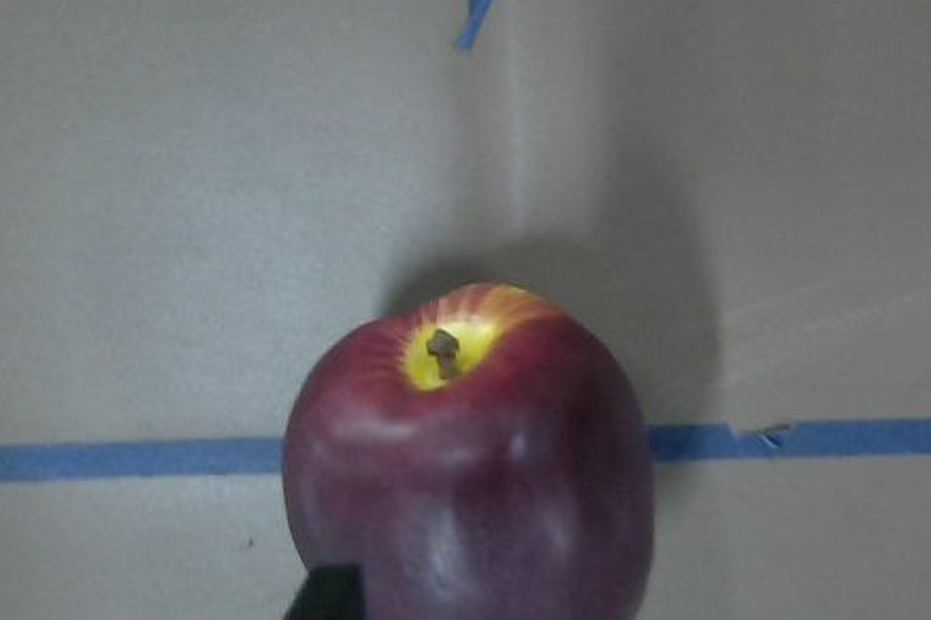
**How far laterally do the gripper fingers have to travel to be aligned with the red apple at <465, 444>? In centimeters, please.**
3.4 centimeters to the left

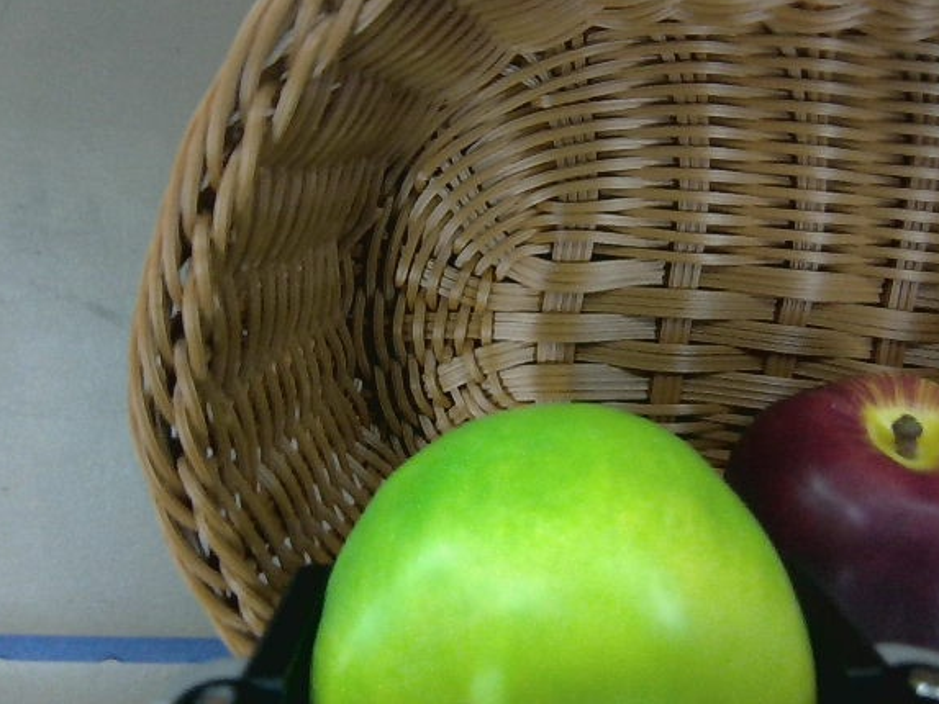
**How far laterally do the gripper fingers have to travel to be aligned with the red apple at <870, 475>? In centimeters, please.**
8.0 centimeters to the right

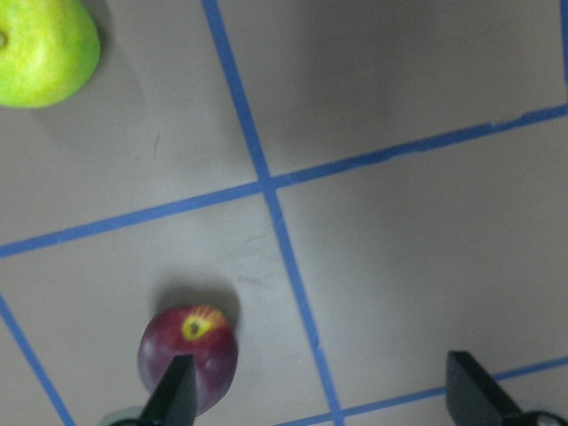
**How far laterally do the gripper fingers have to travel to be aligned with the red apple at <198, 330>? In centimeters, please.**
7.9 centimeters to the left

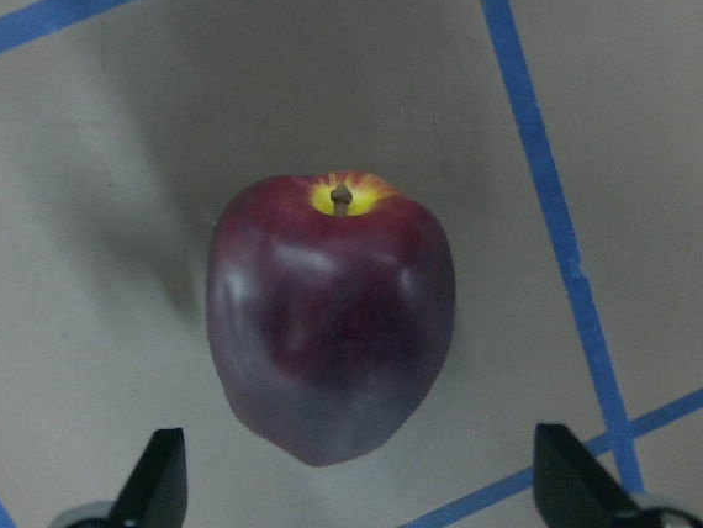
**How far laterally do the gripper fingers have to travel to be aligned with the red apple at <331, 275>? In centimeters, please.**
0.7 centimeters to the left

